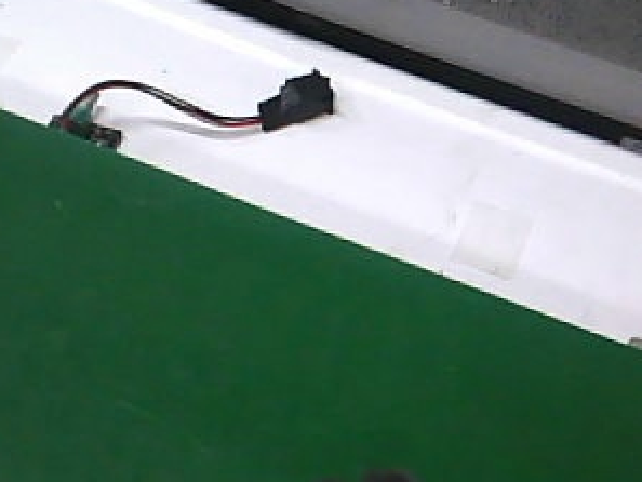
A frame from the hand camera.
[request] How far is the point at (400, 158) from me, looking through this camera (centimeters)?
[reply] 52.9 cm
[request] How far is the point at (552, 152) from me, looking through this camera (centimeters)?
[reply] 53.8 cm
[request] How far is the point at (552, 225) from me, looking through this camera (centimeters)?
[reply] 50.7 cm
